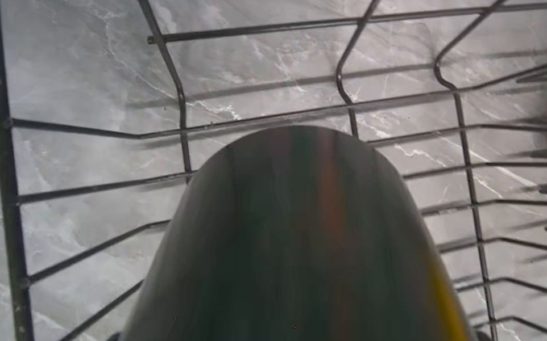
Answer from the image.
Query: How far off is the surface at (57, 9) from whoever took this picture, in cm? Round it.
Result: That's 25 cm.
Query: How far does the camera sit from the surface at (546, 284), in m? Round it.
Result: I'd say 0.29 m.
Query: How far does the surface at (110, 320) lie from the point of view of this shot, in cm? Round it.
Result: 26 cm from the camera.
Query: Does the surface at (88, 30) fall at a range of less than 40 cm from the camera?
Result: Yep
